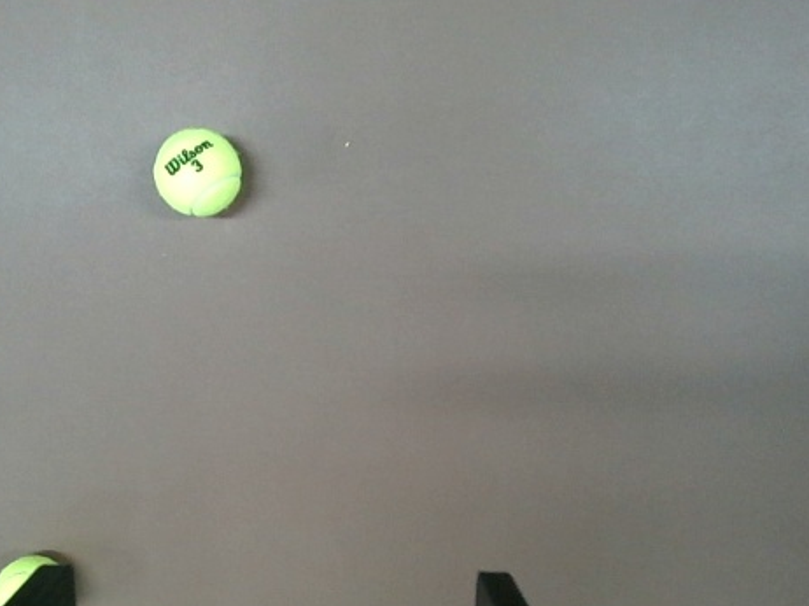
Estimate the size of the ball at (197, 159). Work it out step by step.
Actual size ≈ 6.6 cm
Endpoints: (197, 128), (197, 216)
Size in the image = 216 − 128 = 88 px
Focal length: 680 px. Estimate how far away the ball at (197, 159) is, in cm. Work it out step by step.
Distance from the camera = focal length × actual size ÷ size in the image = 680 × 6.6 ÷ 88 = 51.0 cm
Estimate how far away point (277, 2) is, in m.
0.540
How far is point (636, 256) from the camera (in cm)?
57.6
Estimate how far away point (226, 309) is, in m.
0.596
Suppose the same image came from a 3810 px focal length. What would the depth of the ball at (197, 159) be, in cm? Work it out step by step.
Distance from the camera = focal length × actual size ÷ size in the image = 3810 × 6.6 ÷ 88 = 285.8 cm
